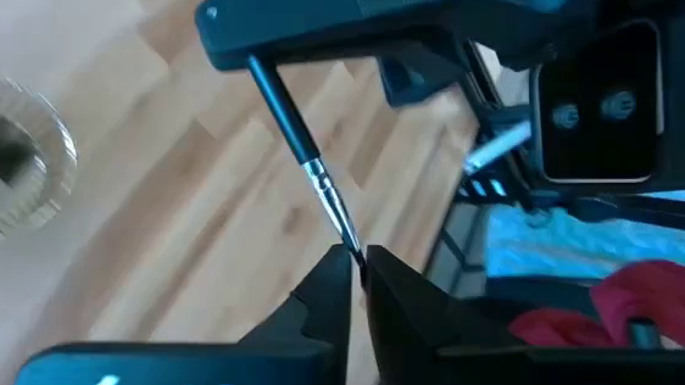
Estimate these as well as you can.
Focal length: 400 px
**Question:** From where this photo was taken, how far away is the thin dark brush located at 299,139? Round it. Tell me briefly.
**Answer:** Around 0.10 metres.

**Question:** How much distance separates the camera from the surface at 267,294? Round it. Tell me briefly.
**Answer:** The depth is 0.41 metres.

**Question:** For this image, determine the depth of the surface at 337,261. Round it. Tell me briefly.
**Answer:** It's roughly 0.09 metres from the lens.

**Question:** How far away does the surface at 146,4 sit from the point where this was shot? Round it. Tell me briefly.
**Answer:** It's 0.33 metres away.

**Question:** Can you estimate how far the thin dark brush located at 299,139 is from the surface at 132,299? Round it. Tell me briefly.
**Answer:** Looks like 0.29 metres.

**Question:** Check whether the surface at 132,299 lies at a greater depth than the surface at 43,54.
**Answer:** yes

